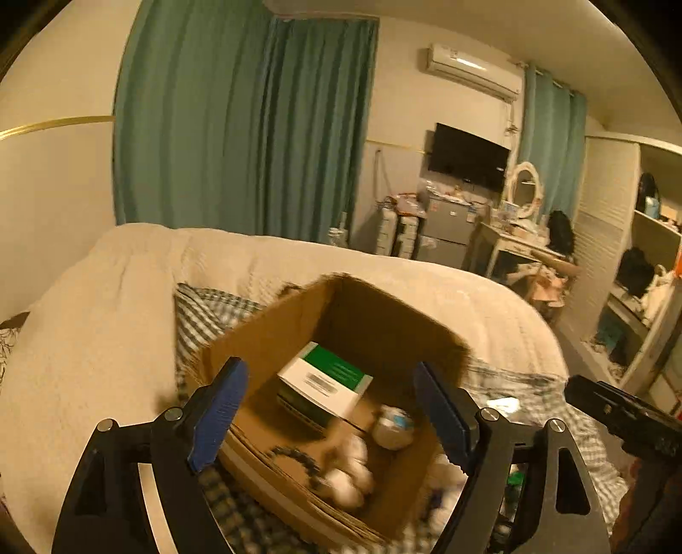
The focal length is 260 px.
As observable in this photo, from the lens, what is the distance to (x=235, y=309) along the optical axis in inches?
18.32

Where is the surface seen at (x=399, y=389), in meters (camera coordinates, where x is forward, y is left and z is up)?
(0.388, -0.108, -0.157)

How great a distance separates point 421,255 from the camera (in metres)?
1.92

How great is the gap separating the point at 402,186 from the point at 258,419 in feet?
7.12

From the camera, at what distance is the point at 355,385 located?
0.31 metres

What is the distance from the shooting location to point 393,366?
385mm

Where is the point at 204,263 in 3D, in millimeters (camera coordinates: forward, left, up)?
(577, 306, 67)

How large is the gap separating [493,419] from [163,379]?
0.38 m

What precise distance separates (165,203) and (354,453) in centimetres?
132.2

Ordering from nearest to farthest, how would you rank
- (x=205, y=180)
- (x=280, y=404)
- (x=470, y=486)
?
(x=470, y=486) < (x=280, y=404) < (x=205, y=180)

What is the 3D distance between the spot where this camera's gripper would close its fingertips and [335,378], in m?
0.20

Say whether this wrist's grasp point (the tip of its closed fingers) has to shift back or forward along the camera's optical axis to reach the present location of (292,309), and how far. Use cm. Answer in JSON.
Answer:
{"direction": "forward", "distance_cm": 20.0}

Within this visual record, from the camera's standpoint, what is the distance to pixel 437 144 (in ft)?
5.93

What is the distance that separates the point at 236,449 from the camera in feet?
0.55

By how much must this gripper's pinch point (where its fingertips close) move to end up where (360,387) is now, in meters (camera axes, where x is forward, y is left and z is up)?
(0.175, -0.036, -0.082)

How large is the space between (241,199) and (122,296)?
72.67 inches

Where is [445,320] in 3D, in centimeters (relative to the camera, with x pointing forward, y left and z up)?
(51.9, -24.2, -6.2)

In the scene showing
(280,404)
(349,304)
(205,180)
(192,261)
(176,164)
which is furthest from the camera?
(205,180)

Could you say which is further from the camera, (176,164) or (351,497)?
(176,164)

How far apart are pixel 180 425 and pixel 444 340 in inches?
12.99

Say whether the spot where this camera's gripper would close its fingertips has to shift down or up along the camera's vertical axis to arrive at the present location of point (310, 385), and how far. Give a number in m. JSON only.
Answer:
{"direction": "down", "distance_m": 0.077}

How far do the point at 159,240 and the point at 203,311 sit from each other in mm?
398

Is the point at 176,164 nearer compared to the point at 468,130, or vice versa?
the point at 176,164

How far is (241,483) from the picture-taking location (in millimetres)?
205

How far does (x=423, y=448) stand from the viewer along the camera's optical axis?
0.23m

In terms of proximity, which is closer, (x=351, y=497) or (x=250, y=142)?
(x=351, y=497)

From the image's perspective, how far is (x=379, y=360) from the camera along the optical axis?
39.6 cm
